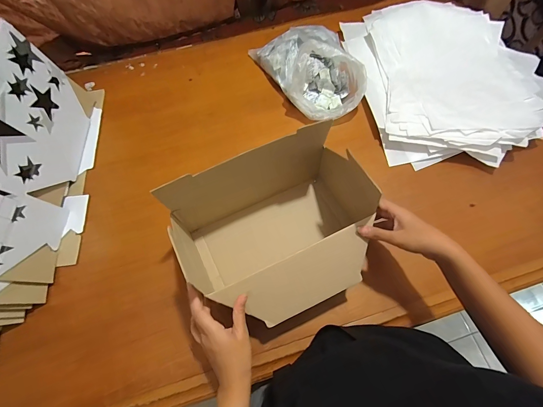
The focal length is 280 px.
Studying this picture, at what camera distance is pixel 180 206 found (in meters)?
0.503

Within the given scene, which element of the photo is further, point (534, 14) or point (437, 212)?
point (534, 14)

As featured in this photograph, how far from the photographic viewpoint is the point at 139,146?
0.608 m

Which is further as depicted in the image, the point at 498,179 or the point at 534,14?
the point at 534,14

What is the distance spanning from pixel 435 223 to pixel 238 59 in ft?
1.939

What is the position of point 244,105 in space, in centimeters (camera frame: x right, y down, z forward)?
(-6.4, -23.4, 65.7)

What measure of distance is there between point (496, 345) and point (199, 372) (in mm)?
410

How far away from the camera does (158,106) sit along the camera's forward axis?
647 millimetres

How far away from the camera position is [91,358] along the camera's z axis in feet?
1.501

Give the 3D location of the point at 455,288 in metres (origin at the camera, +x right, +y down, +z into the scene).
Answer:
(0.241, 0.111, 0.363)

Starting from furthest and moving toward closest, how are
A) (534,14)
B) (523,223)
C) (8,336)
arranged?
(534,14), (523,223), (8,336)

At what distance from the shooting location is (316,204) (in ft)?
1.760

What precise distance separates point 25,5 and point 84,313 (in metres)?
0.658

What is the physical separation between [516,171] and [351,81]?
0.379 m

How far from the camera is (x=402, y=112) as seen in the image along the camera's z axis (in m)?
0.566

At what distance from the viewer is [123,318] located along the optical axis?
49.0 cm

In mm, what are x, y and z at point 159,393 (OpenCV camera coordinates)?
(-175, 297, 431)

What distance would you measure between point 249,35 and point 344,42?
0.243 meters

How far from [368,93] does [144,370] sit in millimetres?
688

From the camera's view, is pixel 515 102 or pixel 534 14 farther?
pixel 534 14

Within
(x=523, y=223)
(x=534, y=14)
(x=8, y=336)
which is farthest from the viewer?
(x=534, y=14)

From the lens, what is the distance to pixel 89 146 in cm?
59.8

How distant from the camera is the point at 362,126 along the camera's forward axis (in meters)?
0.609
